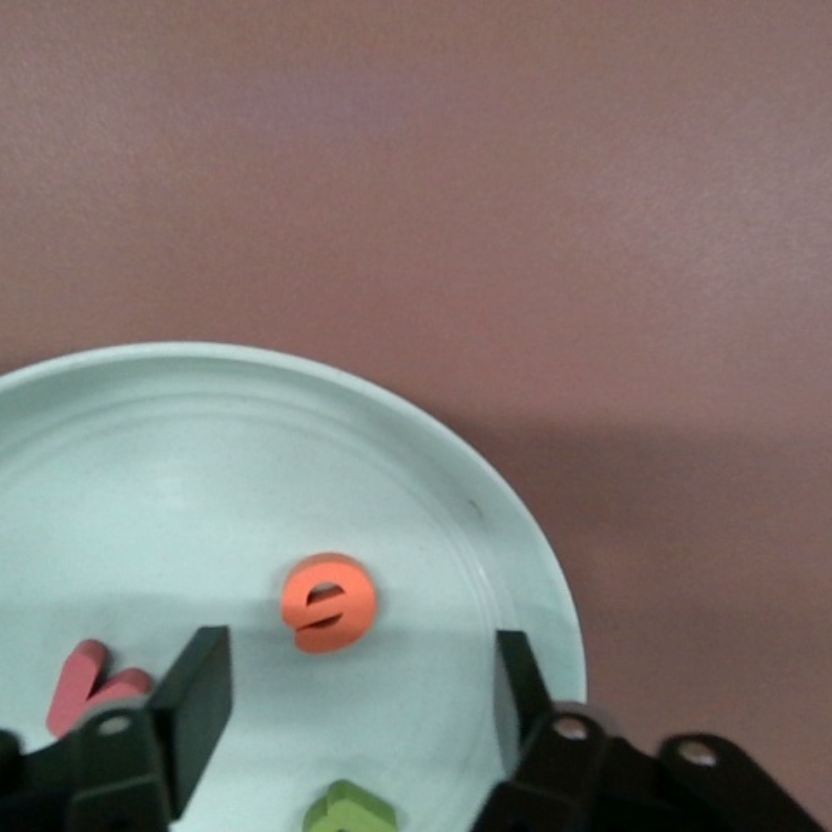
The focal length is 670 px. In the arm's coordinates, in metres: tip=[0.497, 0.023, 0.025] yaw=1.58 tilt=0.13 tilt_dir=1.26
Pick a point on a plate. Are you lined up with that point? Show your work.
Plate: at (130, 498)
Going straight down, the gripper lands at: (360, 625)
Gap right in the picture ~ -0.059 m
Gap up in the picture ~ 0.039 m
Picture right, in the arm's axes = (cos(yaw), sin(yaw)) = (cos(1.58), sin(1.58)) = (-0.009, 1.000)
Picture up, in the arm's axes = (-sin(yaw), cos(yaw)) = (-1.000, -0.009)
Move = gap right * picture right + gap up * picture up = -0.059 * (-0.009, 1.000) + 0.039 * (-1.000, -0.009) = (-0.038, -0.059) m
Goal = tip + move = (0.497, 0.023) + (-0.038, -0.059) = (0.459, -0.036) m
Distance to move = sqrt((-0.038)**2 + (-0.059)**2) = 0.070 m
Lined up (within 0.02 m)? 0.070 >= 0.02, so no
